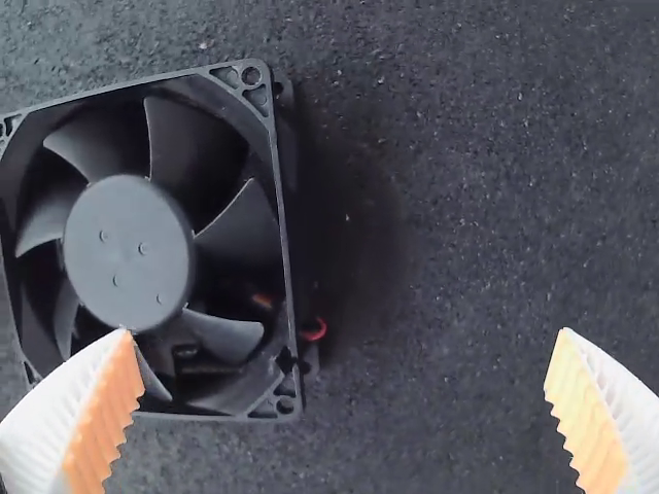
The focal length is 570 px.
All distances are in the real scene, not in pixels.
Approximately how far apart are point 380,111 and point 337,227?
3.7 cm

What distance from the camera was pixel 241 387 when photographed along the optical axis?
0.493ft

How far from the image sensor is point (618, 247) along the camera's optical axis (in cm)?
15.8

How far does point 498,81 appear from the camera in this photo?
6.06 inches

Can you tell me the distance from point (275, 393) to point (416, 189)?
0.070 m

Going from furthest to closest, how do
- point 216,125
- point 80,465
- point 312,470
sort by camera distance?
1. point 312,470
2. point 216,125
3. point 80,465

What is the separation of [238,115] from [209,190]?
2.1 cm

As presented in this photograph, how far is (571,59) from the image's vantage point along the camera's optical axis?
150 mm

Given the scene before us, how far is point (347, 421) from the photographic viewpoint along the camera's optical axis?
0.590 feet

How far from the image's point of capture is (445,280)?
167 millimetres

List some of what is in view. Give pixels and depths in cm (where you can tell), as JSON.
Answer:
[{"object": "cooling fan", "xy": [155, 242], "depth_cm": 14.0}, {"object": "thin red wire", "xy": [314, 329]}]

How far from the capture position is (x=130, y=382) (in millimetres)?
120

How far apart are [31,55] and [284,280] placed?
0.431 ft

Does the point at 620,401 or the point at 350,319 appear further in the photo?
the point at 350,319

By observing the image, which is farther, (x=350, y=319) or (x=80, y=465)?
(x=350, y=319)

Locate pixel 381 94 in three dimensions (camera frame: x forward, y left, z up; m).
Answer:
(0.159, -0.013, 0.048)

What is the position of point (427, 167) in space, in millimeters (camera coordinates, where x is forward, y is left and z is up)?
(161, -26, 27)

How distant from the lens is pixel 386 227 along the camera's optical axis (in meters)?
0.166
